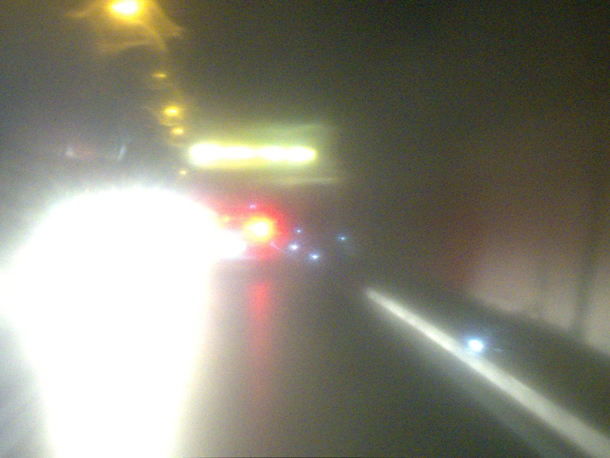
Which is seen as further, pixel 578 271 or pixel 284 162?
pixel 284 162

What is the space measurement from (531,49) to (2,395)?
28.3 feet

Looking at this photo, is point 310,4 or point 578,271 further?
point 310,4

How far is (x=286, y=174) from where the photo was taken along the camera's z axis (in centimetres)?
7706

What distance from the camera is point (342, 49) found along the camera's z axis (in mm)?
76401

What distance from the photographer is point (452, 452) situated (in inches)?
328

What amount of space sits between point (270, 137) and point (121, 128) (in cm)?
873

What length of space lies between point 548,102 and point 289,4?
61.1 meters

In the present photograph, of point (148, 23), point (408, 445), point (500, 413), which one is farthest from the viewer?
point (148, 23)

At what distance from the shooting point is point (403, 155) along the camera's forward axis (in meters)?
76.9

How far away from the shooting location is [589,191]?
1424 cm

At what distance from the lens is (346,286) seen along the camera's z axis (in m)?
77.2

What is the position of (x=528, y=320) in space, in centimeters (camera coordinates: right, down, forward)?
(268, 109, 1573)

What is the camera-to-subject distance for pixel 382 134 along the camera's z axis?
76.9 metres

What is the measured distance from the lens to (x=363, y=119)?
77006 millimetres

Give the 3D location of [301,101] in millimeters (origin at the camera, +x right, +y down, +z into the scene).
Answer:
(-185, -7428, 76780)

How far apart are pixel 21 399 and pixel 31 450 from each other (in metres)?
1.80

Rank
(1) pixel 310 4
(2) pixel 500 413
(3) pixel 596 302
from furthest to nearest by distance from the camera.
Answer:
(1) pixel 310 4
(3) pixel 596 302
(2) pixel 500 413

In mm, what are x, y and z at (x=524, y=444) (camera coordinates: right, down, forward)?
(1428, 1391, 8508)

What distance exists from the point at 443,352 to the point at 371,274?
208ft

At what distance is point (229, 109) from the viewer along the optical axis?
76.6 meters

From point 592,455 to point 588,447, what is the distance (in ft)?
0.92

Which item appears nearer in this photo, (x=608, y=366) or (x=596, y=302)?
(x=608, y=366)
